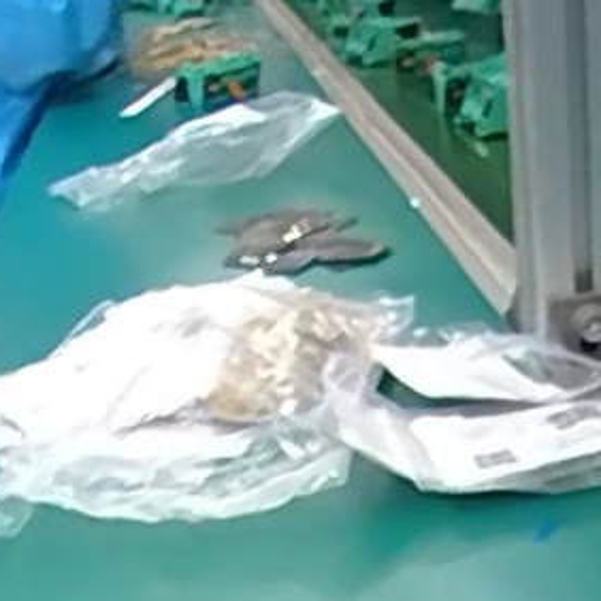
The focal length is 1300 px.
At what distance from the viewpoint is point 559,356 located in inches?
22.02

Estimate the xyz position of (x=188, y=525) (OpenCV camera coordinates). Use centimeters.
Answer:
(-4.1, 8.3, 47.3)

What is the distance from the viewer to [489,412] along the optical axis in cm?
51.8

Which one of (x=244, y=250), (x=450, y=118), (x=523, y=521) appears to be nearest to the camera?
(x=523, y=521)

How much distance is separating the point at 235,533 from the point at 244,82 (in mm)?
886

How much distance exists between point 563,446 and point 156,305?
0.24 m

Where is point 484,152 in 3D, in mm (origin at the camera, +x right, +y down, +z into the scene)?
(151, -122, 1070)

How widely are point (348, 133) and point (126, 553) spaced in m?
0.68

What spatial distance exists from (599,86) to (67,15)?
964mm

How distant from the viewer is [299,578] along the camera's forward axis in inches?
17.61

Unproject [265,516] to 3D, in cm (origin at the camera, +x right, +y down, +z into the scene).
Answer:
(-1.3, 7.9, 47.2)

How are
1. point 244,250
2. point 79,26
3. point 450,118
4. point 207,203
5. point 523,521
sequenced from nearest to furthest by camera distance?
point 523,521
point 244,250
point 207,203
point 450,118
point 79,26

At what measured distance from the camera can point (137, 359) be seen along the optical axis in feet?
2.05

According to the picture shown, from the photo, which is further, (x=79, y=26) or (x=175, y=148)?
(x=79, y=26)

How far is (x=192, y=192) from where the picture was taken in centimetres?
99.5

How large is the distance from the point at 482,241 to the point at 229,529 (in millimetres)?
360

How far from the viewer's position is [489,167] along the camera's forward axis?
3.522 feet

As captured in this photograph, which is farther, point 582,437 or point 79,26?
point 79,26

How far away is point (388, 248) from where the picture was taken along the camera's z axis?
2.547ft

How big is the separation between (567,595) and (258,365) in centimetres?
20.2

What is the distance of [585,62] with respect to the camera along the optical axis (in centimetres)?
54.4

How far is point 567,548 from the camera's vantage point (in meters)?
0.44

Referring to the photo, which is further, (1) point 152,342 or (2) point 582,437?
(1) point 152,342
